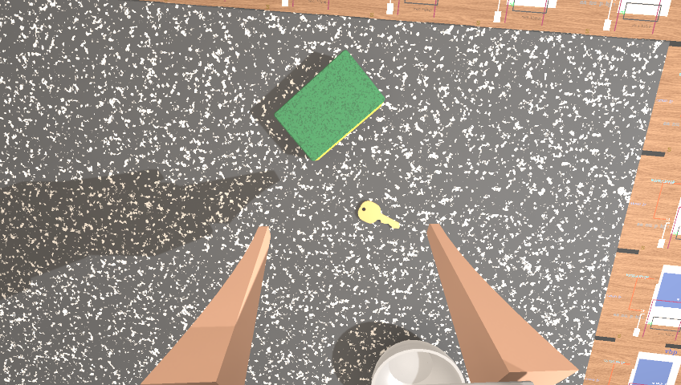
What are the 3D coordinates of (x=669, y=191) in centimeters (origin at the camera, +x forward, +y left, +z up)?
(93.3, -116.7, 0.4)

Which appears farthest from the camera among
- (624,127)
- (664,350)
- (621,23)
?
(664,350)

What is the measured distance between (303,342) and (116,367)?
0.766ft

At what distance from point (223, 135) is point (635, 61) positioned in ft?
1.328

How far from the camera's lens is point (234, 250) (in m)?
0.291

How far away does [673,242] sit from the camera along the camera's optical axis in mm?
958

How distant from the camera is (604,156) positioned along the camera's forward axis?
260 millimetres

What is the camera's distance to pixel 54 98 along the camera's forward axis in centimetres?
27.5

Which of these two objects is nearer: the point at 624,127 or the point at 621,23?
the point at 624,127

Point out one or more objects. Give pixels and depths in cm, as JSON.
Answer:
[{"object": "bowl", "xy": [415, 366], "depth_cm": 29.7}, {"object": "key", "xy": [375, 214], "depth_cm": 27.5}, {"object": "sponge", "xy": [330, 106], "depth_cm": 23.7}]

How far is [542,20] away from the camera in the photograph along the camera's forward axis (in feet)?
2.864

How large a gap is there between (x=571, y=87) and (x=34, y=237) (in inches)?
23.27

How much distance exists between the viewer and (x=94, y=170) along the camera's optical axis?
28.4 cm

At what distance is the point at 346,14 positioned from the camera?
0.895 m

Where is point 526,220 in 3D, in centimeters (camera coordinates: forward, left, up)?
(27.3, -19.3, -2.9)

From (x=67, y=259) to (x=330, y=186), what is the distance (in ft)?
1.028

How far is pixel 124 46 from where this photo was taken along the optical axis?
0.868 feet

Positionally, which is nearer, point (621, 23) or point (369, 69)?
point (369, 69)
